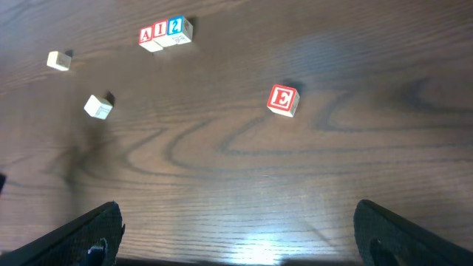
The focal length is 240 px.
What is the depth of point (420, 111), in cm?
26.1
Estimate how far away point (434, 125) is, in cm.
25.4
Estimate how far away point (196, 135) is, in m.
0.370
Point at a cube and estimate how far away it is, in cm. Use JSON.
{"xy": [283, 102], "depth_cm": 29.3}
